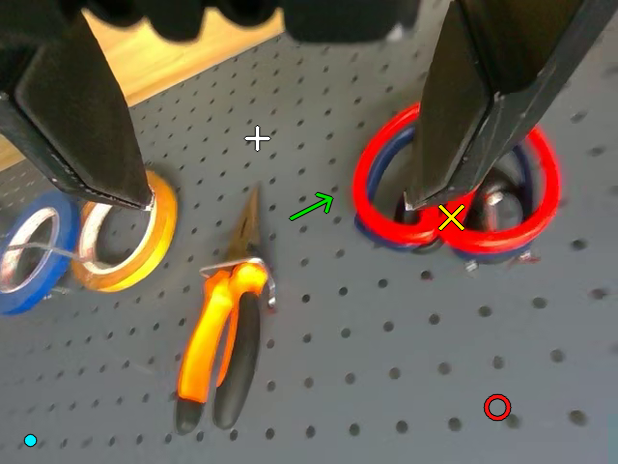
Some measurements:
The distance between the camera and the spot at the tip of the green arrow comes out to 26 centimetres.
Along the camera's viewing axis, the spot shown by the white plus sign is 32 centimetres out.
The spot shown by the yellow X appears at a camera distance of 17 centimetres.
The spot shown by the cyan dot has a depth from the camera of 28 centimetres.
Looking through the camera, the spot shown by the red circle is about 17 centimetres away.
